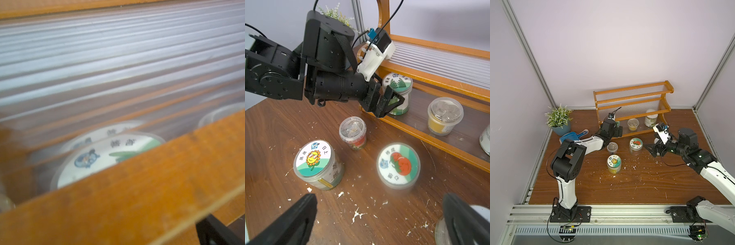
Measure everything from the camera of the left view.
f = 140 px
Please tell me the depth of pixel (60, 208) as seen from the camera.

66 mm

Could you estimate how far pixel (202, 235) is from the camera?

78 mm

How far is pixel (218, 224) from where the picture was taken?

70 mm

